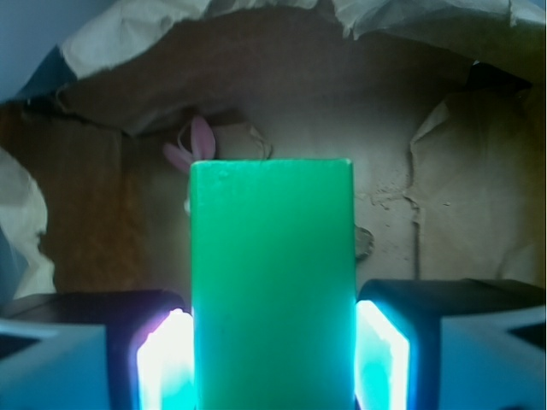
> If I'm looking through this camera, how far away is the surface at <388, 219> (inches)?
7.4
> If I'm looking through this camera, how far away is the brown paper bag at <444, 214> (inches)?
7.1
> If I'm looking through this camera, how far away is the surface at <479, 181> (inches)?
6.8
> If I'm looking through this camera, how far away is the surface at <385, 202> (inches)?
7.4
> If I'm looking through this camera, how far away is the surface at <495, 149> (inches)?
6.6
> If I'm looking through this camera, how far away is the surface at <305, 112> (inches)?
7.4
